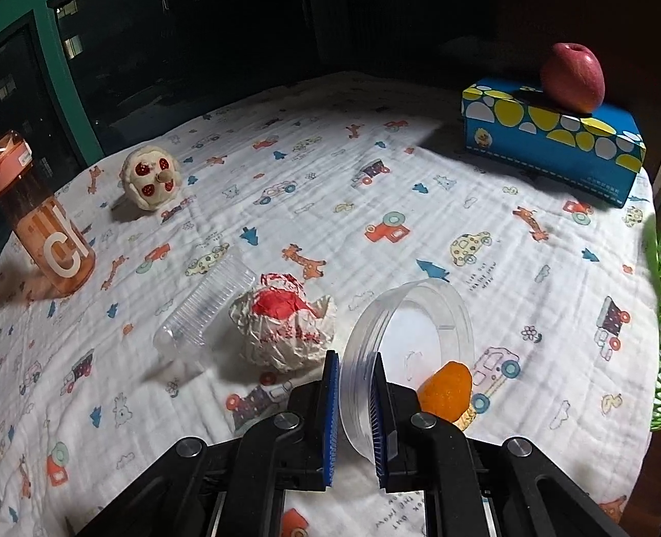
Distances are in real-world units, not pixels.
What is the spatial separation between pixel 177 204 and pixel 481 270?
36.1cm

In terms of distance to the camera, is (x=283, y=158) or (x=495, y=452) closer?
(x=495, y=452)

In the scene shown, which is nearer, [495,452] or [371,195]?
[495,452]

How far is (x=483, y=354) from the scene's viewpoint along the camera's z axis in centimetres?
18.1

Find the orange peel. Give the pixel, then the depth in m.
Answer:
(445,391), 0.135 m

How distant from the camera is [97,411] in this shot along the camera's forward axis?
188 mm

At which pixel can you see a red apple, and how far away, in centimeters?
[573,77], 20.3 centimeters

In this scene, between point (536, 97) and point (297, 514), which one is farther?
point (536, 97)

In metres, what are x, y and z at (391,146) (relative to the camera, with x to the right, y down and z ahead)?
(0.078, -0.160, 0.384)

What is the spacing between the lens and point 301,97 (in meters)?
0.580

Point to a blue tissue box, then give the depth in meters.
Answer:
(550,144), 0.264 meters

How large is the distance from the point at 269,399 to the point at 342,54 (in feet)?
2.704

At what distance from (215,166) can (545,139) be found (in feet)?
1.423

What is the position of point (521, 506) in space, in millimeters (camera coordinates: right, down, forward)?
(37, 47, 41)

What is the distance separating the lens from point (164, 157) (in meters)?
0.357

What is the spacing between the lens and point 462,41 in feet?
1.566

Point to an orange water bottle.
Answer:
(35,221)

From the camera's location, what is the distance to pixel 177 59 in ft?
1.518

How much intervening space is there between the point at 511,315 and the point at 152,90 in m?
0.658

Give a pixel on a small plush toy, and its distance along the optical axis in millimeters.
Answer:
(150, 180), 339 millimeters

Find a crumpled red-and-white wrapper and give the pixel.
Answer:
(284,323)

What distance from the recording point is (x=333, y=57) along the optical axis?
27.21 inches

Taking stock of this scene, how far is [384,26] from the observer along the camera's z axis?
580 mm
